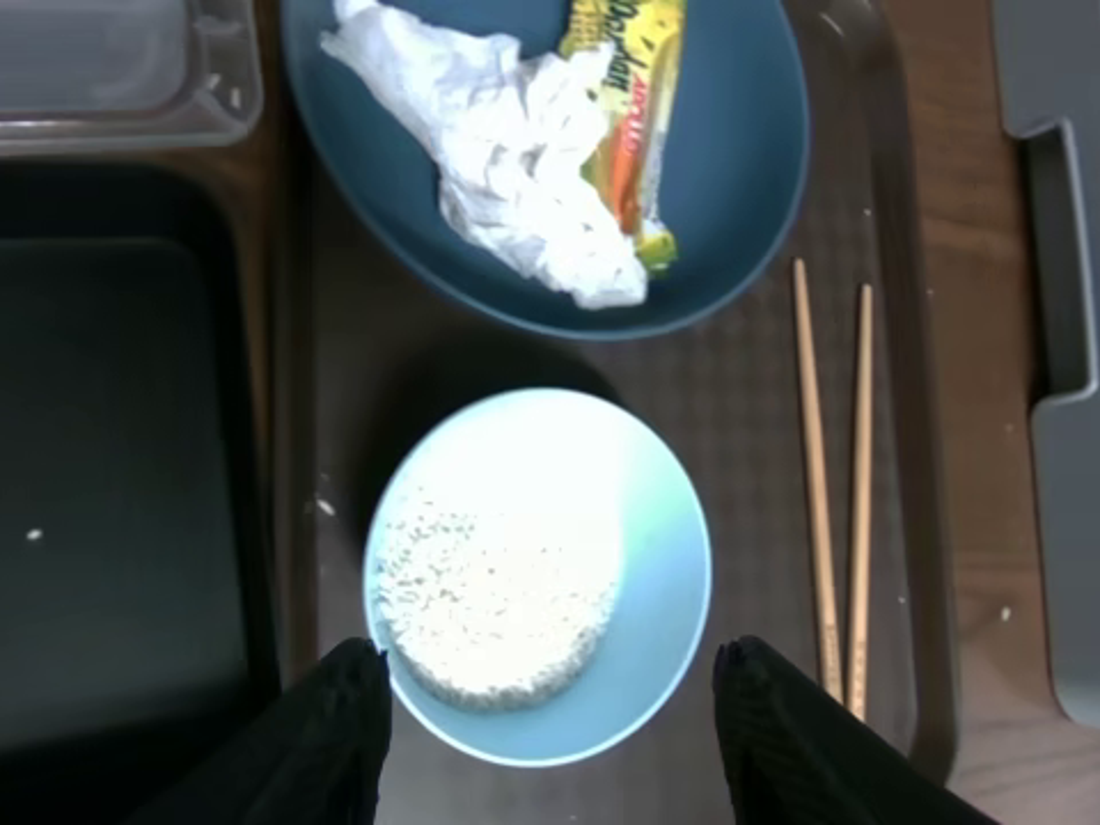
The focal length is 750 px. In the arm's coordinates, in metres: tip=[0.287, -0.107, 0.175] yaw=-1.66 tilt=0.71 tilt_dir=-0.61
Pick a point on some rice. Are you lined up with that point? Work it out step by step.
Rice: pixel (498, 571)
Spot straight below the gripper: (356, 584)
Error right in the picture ≈ 0.053 m
Error up in the picture ≈ 0.002 m
Picture right, in the arm's axes = (cos(yaw), sin(yaw)) = (cos(-1.66), sin(-1.66)) = (-0.089, -0.996)
Picture up, in the arm's axes = (-sin(yaw), cos(yaw)) = (0.996, -0.089)
Move = error right × picture right + error up × picture up = 0.053 × (-0.089, -0.996) + 0.002 × (0.996, -0.089) = (-0.003, -0.053) m
Target = tip + move = (0.287, -0.107) + (-0.003, -0.053) = (0.284, -0.160) m
Length of the move = √((-0.003)² + (-0.053)²) = 0.053 m
Lined up (within 0.02 m)? 0.053 ≥ 0.02, so no
